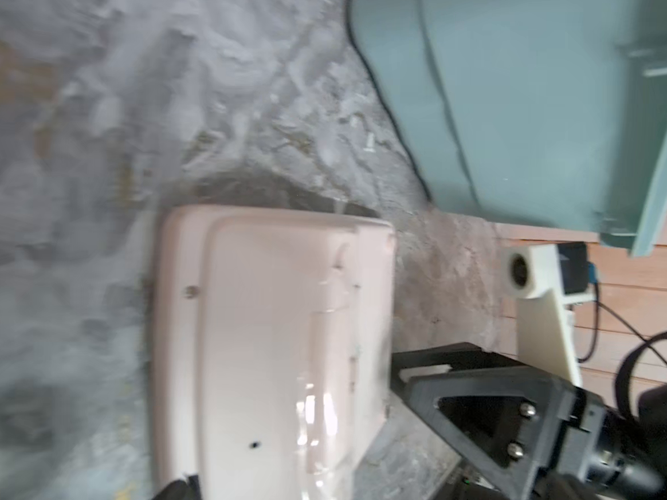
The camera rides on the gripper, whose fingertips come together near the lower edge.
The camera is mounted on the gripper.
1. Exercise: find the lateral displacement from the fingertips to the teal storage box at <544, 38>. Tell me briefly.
About 6.4 cm to the right, I think.
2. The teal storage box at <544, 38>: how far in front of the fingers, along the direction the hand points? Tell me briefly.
10.3 cm in the pointing direction.
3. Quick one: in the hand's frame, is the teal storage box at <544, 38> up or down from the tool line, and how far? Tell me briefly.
Target offset 9.6 cm up.
